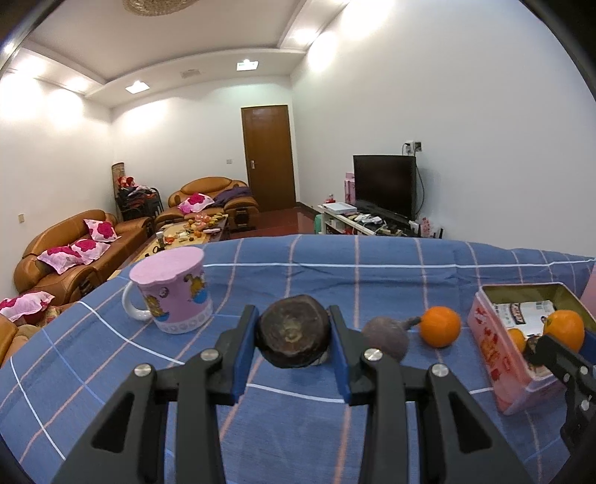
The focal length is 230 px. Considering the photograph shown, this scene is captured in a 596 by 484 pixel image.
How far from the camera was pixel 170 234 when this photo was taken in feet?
6.067

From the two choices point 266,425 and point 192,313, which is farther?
point 192,313

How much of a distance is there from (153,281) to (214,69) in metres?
4.252

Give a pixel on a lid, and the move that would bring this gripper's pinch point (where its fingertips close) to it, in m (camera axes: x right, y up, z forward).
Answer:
(166, 264), offset (-0.150, 0.023, 0.117)

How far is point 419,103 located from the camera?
114.6 centimetres

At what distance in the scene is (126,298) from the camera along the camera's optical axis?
0.239 meters

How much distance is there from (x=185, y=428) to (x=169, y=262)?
0.791 ft

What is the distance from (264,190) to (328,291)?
4.126m

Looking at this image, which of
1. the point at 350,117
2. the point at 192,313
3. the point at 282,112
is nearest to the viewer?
the point at 192,313

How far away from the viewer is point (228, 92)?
3341 mm

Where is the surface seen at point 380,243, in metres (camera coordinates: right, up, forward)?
(0.124, 0.016, 0.301)

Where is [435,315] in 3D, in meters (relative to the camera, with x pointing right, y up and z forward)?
(0.146, -0.062, 0.192)

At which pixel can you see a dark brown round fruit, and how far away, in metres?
(294,335), 0.099 metres

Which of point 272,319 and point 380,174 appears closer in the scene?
point 272,319

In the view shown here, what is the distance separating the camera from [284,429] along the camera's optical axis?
13.6cm

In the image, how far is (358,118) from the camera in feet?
6.337

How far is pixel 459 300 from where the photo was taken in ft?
0.755

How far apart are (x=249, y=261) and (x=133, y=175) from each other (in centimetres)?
442.6

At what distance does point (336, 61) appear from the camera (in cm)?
193.1
